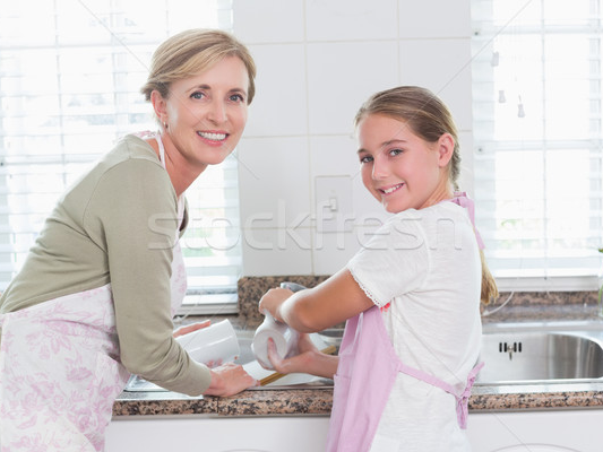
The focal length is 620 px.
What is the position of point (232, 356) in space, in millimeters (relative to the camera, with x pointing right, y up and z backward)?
(-151, -287, -1369)

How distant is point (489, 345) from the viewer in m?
1.49

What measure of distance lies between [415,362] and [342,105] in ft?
2.82

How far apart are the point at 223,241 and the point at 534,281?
87 centimetres

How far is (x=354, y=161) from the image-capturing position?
163 centimetres

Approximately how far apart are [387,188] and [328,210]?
0.66m

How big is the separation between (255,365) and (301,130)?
2.10 feet

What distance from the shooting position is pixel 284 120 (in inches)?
64.4

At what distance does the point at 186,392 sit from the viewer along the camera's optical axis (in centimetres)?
105

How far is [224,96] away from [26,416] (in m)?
0.58

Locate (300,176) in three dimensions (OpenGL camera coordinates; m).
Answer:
(0.00, 0.13, -1.65)

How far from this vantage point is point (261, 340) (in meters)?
1.16

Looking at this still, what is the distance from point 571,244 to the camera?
5.67 feet

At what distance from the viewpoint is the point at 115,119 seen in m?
1.74

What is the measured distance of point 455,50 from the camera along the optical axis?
1.60m

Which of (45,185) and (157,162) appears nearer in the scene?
(157,162)

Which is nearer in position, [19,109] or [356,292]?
[356,292]

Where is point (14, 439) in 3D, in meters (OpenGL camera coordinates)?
(-0.42, -0.31, -0.91)

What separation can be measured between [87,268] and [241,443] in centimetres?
46

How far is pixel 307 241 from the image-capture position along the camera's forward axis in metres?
1.67

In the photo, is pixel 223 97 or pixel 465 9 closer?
pixel 223 97
